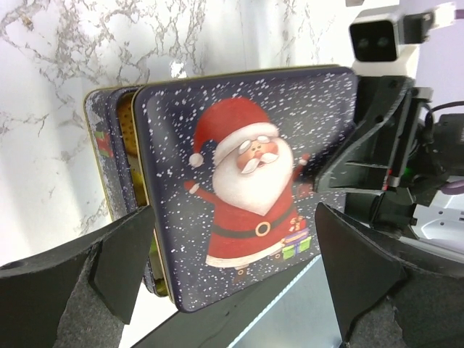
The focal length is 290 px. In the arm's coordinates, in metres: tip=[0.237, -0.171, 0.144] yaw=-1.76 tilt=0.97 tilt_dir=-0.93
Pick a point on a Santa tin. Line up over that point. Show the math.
Santa tin: at (234, 146)
Going straight down, the gripper lands at: (187, 194)
Error right in the image: about 0.032 m
Error up in the image: about 0.029 m
Image right, in the arm's axes = (cos(yaw), sin(yaw)) = (cos(-1.76), sin(-1.76)) = (-0.188, -0.982)
Image up, in the arm's axes = (-sin(yaw), cos(yaw)) = (0.982, -0.188)
Move = error right * image right + error up * image up = 0.032 * (-0.188, -0.982) + 0.029 * (0.982, -0.188) = (0.022, -0.037) m
New position = tip + move = (0.237, -0.171) + (0.022, -0.037) = (0.259, -0.208) m
Distance to move = sqrt(0.022^2 + (-0.037)^2) = 0.043 m
Lined up before moving (within 0.02 m)? 0.043 >= 0.02, so no
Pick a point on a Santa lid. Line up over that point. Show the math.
Santa lid: at (233, 121)
Going straight down, the gripper lands at: (187, 194)
Error right in the image: about 0.030 m
Error up in the image: about 0.044 m
Image right, in the arm's axes = (cos(yaw), sin(yaw)) = (cos(-1.76), sin(-1.76)) = (-0.188, -0.982)
Image up, in the arm's axes = (-sin(yaw), cos(yaw)) = (0.982, -0.188)
Move = error right * image right + error up * image up = 0.030 * (-0.188, -0.982) + 0.044 * (0.982, -0.188) = (0.038, -0.038) m
New position = tip + move = (0.237, -0.171) + (0.038, -0.038) = (0.275, -0.209) m
Distance to move = sqrt(0.038^2 + (-0.038)^2) = 0.054 m
Lined up before moving (within 0.02 m)? 0.054 >= 0.02, so no
